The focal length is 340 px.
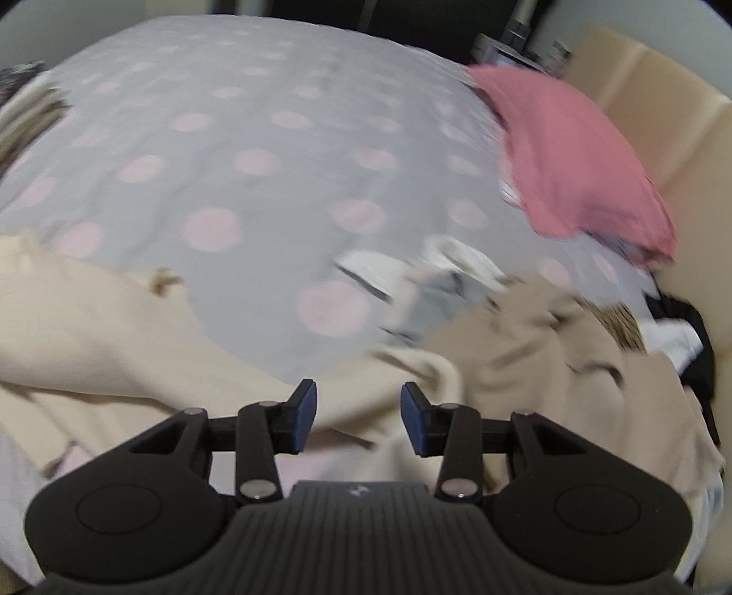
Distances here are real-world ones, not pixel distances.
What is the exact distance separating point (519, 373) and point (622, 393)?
0.268ft

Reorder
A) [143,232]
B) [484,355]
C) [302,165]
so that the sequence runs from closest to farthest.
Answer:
1. [484,355]
2. [143,232]
3. [302,165]

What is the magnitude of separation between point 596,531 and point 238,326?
1.072ft

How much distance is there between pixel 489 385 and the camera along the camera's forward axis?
0.24 meters

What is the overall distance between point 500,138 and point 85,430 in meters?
0.98

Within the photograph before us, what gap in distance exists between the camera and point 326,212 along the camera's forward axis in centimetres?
43.7

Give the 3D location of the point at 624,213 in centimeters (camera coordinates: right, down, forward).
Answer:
(56.6, -20.0, 56.1)

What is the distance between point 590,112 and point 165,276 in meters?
0.99

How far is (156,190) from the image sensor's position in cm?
38.3

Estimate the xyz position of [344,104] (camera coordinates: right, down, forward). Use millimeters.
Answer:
(-41, -426, 633)

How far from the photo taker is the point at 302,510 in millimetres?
49

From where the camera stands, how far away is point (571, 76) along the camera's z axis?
1.05 meters

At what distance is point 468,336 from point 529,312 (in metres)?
0.07

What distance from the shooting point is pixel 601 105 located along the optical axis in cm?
86.5

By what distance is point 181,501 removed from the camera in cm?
4.7

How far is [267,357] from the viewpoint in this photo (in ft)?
1.03

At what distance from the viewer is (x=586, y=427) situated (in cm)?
18.6

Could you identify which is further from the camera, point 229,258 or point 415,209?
point 415,209

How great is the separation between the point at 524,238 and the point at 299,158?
0.40m

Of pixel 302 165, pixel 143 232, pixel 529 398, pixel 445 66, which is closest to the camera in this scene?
pixel 529 398

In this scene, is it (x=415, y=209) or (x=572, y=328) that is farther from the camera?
(x=415, y=209)

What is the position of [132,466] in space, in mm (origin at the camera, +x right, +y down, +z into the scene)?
(-48, 33, 53)

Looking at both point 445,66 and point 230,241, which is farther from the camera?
point 445,66
